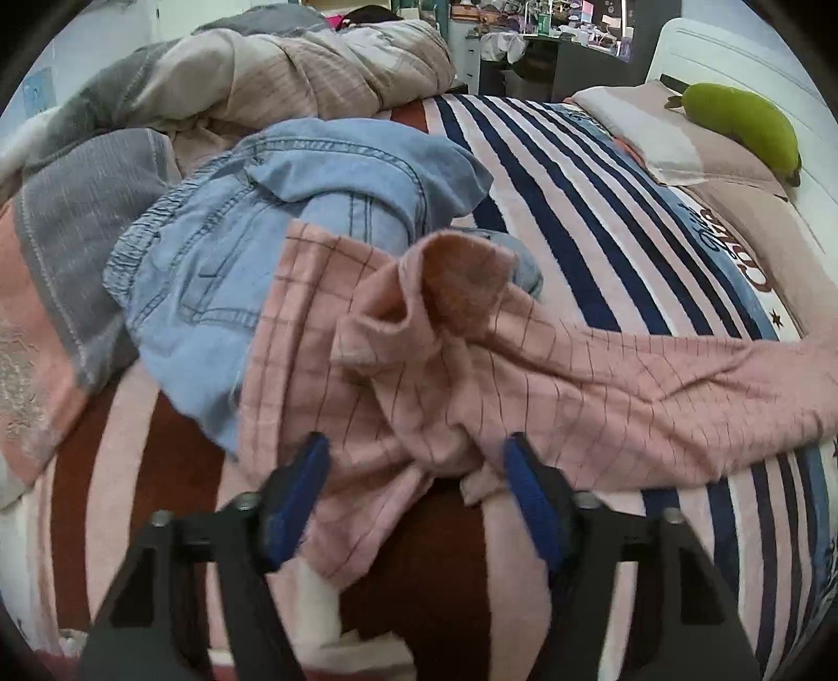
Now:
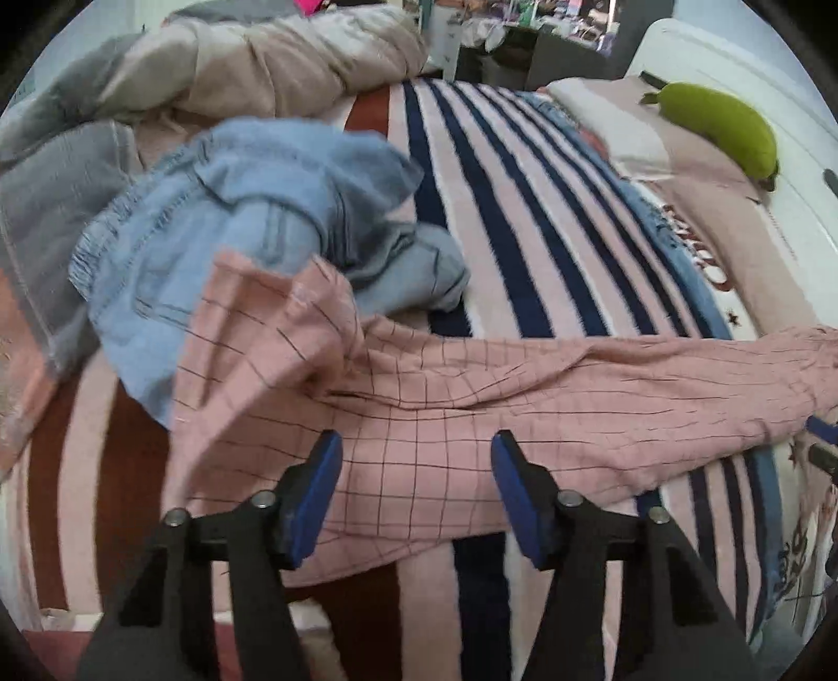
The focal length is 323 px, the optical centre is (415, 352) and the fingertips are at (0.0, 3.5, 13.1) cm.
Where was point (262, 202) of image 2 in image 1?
[340, 194]
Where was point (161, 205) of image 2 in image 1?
[209, 206]
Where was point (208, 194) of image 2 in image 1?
[263, 195]
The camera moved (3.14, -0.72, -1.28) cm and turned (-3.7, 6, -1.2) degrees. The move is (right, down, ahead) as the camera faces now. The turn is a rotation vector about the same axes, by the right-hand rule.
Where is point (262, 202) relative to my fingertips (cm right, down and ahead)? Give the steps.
Same point in image 1: (340, 194)
Lens distortion: too large to triangulate
Depth ≈ 13.9 cm
Right of the camera ≈ -7.9 cm
Down from the camera ≈ -7.7 cm
From the fingertips = (right, down, depth) - fingertips = (-7.9, -7.7, 13.9) - (0.0, 3.5, 13.1) = (-7.9, -11.2, 0.8) cm
Between the fingers? no
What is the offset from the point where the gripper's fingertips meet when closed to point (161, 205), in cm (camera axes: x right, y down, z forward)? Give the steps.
Same point in image 1: (209, 206)
Lens distortion: too large to triangulate
Depth ≈ 17.2 cm
Right of the camera ≈ -19.9 cm
Down from the camera ≈ -11.5 cm
From the fingertips = (right, down, depth) - fingertips = (-19.9, -11.5, 17.2) - (0.0, 3.5, 13.1) = (-19.9, -15.0, 4.1) cm
Between the fingers? no
